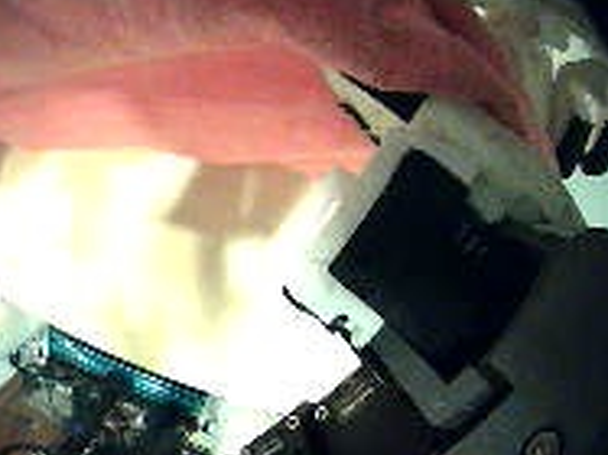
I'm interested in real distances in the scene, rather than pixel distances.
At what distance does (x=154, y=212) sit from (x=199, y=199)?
54 mm

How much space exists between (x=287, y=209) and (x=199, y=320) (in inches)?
6.41

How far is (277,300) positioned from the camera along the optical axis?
0.271 metres

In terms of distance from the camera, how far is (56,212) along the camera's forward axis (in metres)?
0.201

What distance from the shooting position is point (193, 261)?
9.69 inches

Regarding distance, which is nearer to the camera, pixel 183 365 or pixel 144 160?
pixel 144 160

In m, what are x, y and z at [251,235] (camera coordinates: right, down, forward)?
(-0.054, 0.008, 0.257)

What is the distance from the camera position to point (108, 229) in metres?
0.220

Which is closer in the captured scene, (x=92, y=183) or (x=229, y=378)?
(x=92, y=183)

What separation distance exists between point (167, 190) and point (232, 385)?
26.2 cm

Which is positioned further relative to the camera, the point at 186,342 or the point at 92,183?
the point at 186,342

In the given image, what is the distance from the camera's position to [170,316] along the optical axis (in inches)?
9.69

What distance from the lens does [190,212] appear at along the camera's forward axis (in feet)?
0.790

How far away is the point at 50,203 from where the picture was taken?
0.197 meters

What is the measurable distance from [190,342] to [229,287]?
0.300ft

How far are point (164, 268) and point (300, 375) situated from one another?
22.3cm

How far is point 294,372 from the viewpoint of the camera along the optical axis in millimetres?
287

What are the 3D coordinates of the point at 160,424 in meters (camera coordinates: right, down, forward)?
(-0.235, 0.358, 0.299)

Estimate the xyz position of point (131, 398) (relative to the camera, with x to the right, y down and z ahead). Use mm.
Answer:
(-281, 297, 284)

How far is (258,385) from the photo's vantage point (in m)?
0.279

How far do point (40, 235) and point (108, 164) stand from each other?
0.477ft
